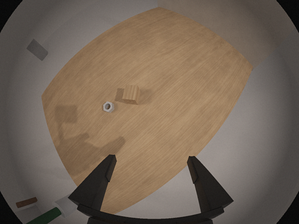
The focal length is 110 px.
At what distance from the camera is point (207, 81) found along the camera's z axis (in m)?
0.267

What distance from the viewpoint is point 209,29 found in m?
0.325

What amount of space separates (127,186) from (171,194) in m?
0.750

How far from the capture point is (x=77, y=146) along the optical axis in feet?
0.833

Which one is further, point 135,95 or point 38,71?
point 38,71

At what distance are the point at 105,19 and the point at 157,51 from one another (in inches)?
84.08

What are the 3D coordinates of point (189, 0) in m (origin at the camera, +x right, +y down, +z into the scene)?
(0.182, -0.504, 0.252)

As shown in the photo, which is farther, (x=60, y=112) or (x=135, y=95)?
(x=60, y=112)

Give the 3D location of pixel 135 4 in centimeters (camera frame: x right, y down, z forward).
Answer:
(-30.2, -241.0, 145.0)

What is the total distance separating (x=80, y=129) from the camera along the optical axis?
10.41 inches

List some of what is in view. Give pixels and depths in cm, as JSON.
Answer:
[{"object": "nut", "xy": [106, 106], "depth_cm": 26.6}, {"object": "block", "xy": [131, 94], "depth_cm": 23.2}]

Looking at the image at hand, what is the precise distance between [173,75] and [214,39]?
28.9cm

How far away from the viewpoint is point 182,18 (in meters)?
0.352

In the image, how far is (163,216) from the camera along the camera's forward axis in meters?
0.644

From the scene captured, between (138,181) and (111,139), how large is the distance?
0.129 metres

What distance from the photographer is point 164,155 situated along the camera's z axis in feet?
0.766

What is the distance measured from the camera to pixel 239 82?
0.847ft

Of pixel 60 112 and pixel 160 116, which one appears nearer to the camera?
pixel 160 116
